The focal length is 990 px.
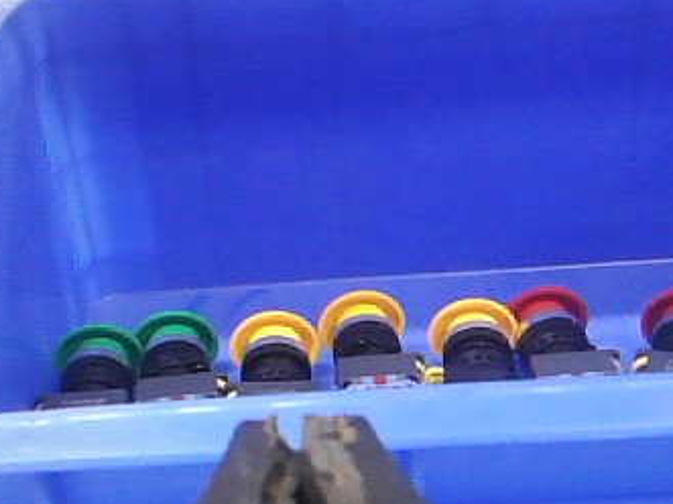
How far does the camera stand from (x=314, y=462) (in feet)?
0.350

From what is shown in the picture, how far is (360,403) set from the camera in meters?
0.169

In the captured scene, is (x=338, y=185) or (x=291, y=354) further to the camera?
(x=338, y=185)

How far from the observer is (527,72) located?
1.510ft

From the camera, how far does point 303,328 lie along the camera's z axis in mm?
422

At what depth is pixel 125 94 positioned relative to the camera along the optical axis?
0.453 meters

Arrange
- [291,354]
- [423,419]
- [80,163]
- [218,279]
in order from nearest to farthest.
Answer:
[423,419] < [291,354] < [80,163] < [218,279]

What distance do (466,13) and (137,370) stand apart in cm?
21.2

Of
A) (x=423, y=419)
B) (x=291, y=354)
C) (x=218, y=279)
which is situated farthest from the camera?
(x=218, y=279)

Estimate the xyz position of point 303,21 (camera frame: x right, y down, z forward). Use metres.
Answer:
(-0.015, -0.102, 0.443)

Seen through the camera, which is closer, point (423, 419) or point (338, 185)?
point (423, 419)

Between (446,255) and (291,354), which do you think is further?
(446,255)

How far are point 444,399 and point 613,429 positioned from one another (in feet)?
0.090

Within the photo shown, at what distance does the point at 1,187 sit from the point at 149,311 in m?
0.132

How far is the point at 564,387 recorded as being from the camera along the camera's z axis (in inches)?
6.75

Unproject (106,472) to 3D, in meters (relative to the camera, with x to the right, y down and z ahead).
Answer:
(-0.039, 0.038, 0.170)

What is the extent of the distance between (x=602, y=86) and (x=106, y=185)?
237 millimetres

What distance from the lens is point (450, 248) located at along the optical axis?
0.503 meters

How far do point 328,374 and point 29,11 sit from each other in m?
0.199

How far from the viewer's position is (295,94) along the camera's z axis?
0.459m

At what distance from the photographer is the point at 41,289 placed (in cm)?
41.6

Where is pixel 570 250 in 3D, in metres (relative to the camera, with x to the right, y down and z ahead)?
(0.117, 0.000, 0.507)

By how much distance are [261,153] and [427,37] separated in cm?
9.4
